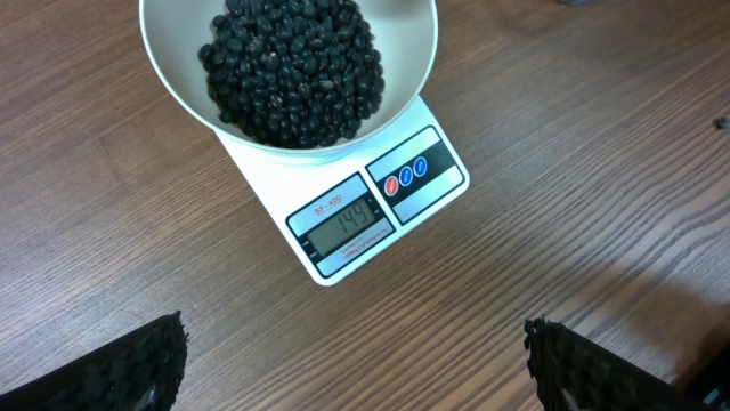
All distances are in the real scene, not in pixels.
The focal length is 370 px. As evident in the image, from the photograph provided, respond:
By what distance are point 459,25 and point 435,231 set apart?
0.634ft

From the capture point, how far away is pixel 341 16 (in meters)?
0.266

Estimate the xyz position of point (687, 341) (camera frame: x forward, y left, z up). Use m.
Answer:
(0.337, -0.295, -0.125)

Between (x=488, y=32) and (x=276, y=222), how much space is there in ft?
0.862

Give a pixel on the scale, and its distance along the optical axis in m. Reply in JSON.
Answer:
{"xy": [428, 187], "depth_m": 0.299}

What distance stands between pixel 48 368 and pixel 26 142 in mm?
164

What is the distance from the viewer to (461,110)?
332mm

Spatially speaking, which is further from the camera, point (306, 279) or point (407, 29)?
point (306, 279)

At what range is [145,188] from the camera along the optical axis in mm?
281

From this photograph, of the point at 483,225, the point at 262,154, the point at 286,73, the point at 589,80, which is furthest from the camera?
the point at 589,80

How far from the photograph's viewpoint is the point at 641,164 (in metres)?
0.355

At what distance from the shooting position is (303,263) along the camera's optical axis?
0.276 meters

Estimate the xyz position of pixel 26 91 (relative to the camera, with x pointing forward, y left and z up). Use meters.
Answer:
(0.276, 0.256, 0.086)

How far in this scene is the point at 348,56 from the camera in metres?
0.266

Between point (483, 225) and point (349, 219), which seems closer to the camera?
point (349, 219)

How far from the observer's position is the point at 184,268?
27.8 cm

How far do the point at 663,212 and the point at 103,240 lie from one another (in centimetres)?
48.7

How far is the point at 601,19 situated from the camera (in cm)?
37.0

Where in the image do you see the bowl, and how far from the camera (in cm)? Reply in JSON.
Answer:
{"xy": [413, 78], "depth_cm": 23.3}
